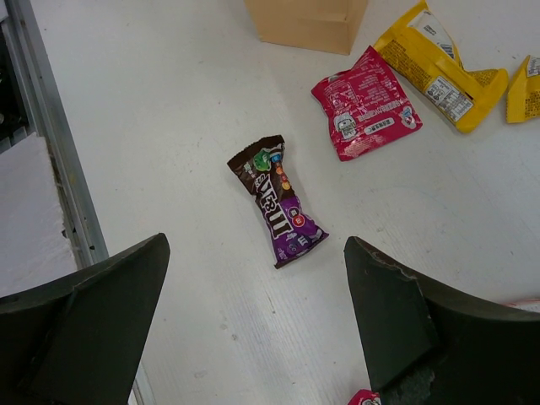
1. State the distance between the gripper fingertips and the small pink packet at (369, 111). Give it in mm. Leave out the unit.
245
2. The yellow packet at (417, 46): left or right of the hand?
right
3. how far forward along the tool axis is the yellow packet at (417, 46) relative to the finger tips
Give it in mm. Leave out the unit.
246
